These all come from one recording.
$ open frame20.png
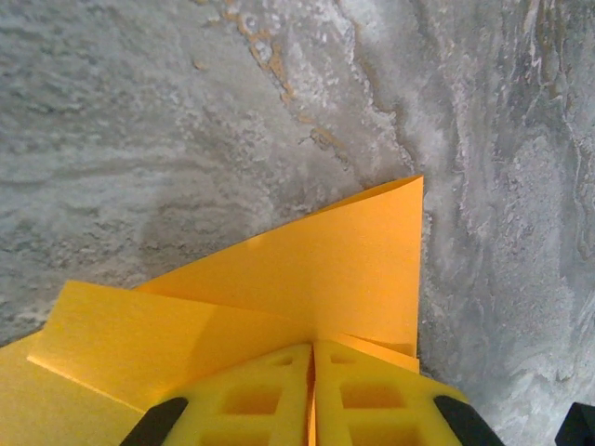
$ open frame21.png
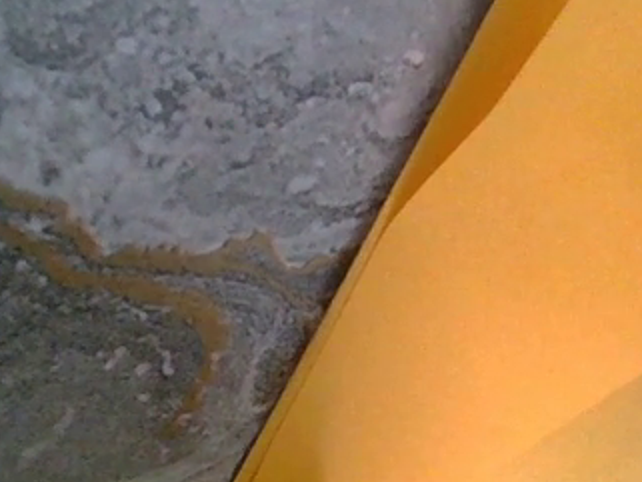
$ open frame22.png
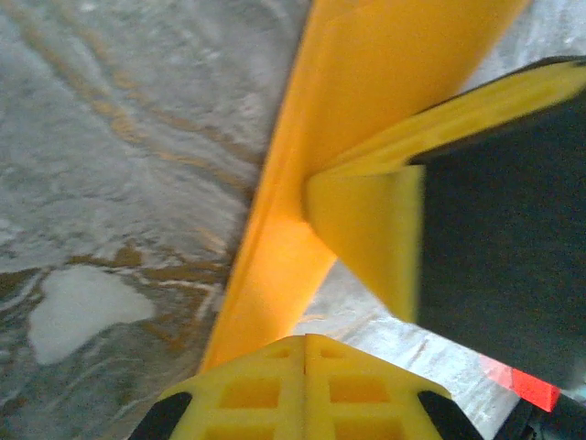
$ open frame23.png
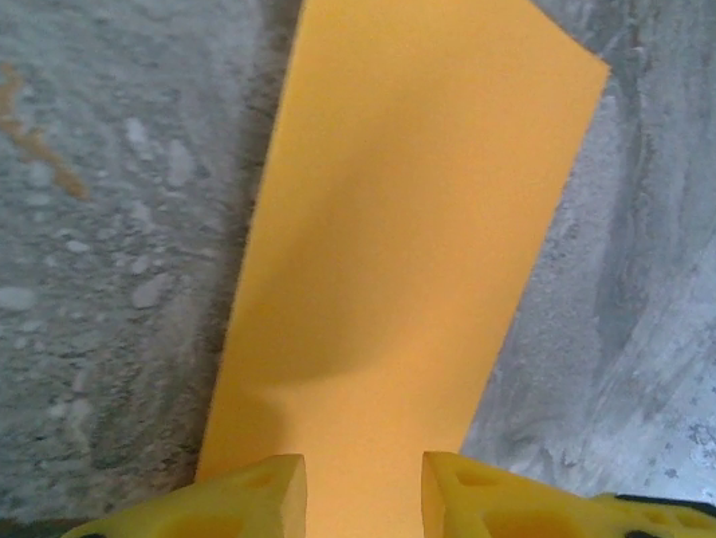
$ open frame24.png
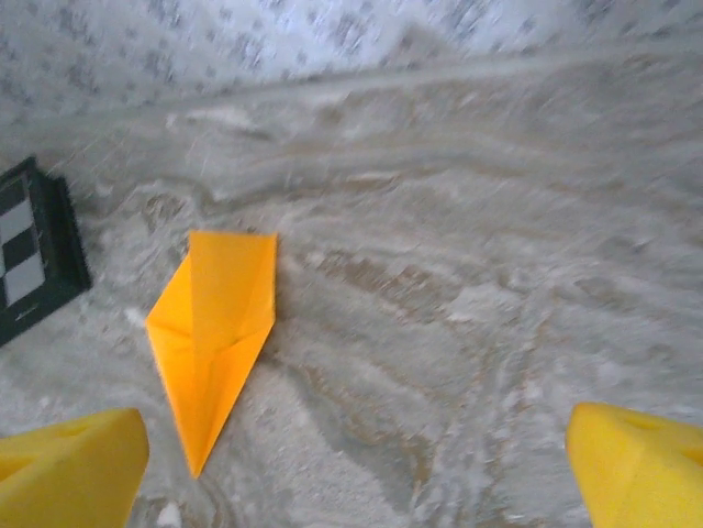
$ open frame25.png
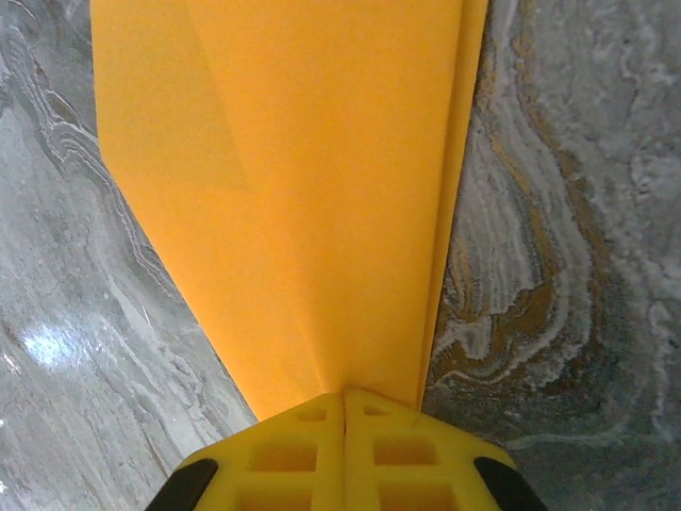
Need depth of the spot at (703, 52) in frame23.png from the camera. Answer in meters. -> Seen from the camera, the spot at (703, 52) in frame23.png lies at a depth of 0.171 meters.
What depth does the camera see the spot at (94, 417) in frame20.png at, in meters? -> The spot at (94, 417) in frame20.png sits 0.060 meters from the camera.
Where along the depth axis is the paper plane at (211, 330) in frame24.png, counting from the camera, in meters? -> Along the camera's viewing axis, the paper plane at (211, 330) in frame24.png is 0.349 meters out.
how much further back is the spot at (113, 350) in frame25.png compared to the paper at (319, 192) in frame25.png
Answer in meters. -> The distance from the camera to the spot at (113, 350) in frame25.png minus the distance to the paper at (319, 192) in frame25.png comes out to 0.056 meters.
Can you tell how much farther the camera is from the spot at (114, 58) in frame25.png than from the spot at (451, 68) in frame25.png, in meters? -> Along the optical axis, the spot at (114, 58) in frame25.png is offset behind the spot at (451, 68) in frame25.png by 0.038 meters.
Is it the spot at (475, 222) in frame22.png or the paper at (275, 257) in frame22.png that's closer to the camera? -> From the camera's viewpoint, the closer of the spot at (475, 222) in frame22.png and the paper at (275, 257) in frame22.png is the spot at (475, 222) in frame22.png.
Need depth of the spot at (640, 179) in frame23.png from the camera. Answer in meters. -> Along the camera's viewing axis, the spot at (640, 179) in frame23.png is 0.178 meters out.
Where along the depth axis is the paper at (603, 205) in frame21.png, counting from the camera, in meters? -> From the lens, the paper at (603, 205) in frame21.png is about 0.094 meters away.
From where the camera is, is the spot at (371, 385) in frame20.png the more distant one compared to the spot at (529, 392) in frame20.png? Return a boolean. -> false
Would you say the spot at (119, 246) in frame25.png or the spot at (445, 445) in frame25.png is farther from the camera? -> Of the spot at (119, 246) in frame25.png and the spot at (445, 445) in frame25.png, the more remote from the camera is the spot at (119, 246) in frame25.png.
